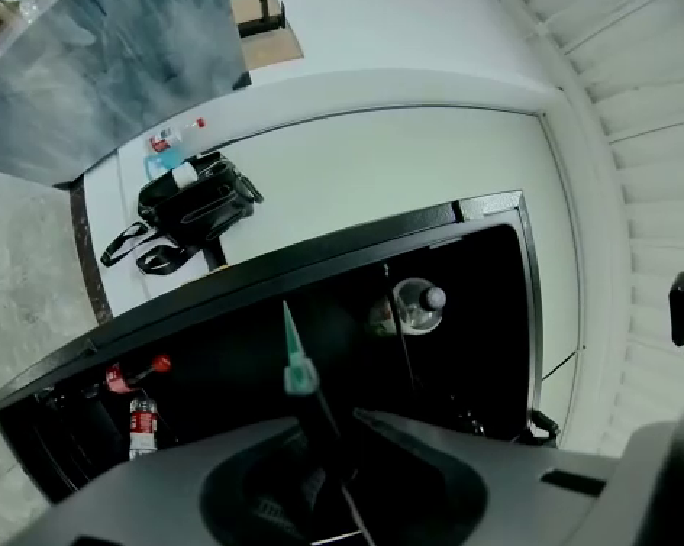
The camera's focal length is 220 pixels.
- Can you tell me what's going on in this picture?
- A gripper with a pointed tip hangs over a dark open container holding some bottles, with a black bag on a pale surface beside it.
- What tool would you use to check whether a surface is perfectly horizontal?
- A spirit level
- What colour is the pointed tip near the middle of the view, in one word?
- Green
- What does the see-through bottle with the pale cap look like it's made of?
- Clear plastic
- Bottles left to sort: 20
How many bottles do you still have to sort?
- There are 20 bottles left to sort.
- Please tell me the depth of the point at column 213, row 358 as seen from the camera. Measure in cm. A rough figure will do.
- 45 cm
